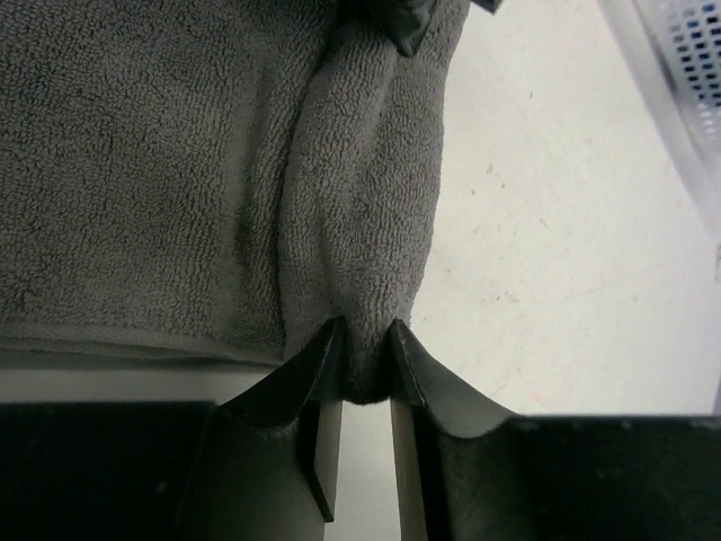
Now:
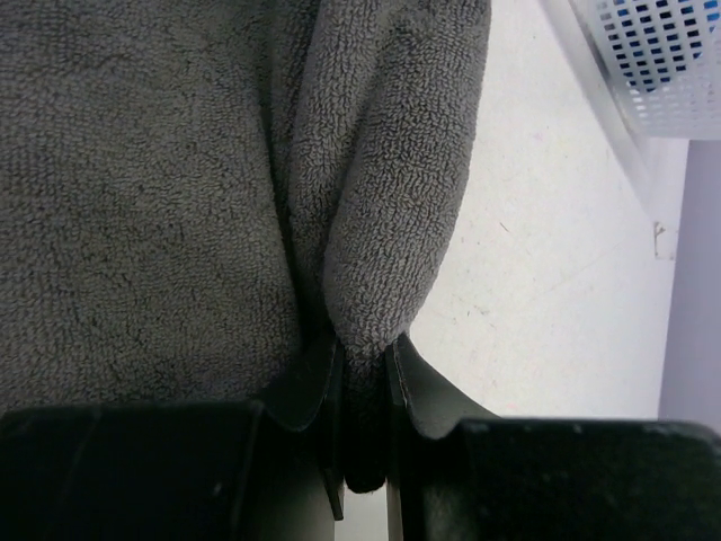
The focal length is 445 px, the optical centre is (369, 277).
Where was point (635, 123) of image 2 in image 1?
[703, 138]
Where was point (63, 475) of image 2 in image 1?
on the gripper
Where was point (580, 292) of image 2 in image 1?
[622, 300]
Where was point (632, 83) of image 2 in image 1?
[701, 99]
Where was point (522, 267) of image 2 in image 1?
[559, 264]
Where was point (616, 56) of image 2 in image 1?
[684, 69]
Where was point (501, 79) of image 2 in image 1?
[555, 82]
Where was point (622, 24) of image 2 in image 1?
[692, 35]
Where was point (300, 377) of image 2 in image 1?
on the gripper
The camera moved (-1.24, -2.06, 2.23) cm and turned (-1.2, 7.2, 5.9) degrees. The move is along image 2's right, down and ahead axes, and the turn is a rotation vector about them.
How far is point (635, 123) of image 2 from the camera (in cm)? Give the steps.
Same point in image 1: (703, 138)
Lens distortion: small
With the camera's turn undone = (703, 138) rotated by (1.2, -7.2, -5.9) degrees = (610, 110)
Parallax in x = 610 - 635 = -25 px
Pixels from centre = 610 - 369 = 241 px
Depth = (focal length * move right - pixels from centre * move ahead) / parallax = (445 * (-1.24) - 241 * 2.23) / (-25) = (-551.8 - 537.43) / (-25) = -1089.23 / (-25) = 43.6 cm
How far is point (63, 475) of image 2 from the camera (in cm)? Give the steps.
Same point in image 1: it moves with the camera, so can't triangulate
Depth by eye ~ 3.1 cm
